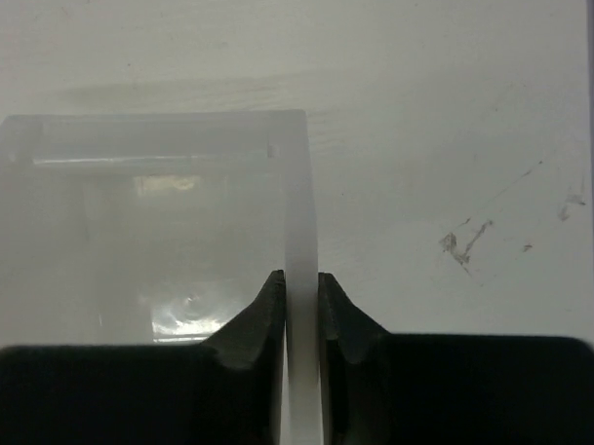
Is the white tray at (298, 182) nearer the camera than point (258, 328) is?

no

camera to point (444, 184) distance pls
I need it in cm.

21.6cm

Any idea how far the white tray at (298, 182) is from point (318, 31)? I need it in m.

0.076m

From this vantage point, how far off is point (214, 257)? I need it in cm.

20.2cm

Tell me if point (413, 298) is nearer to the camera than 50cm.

yes

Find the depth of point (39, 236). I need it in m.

0.185m

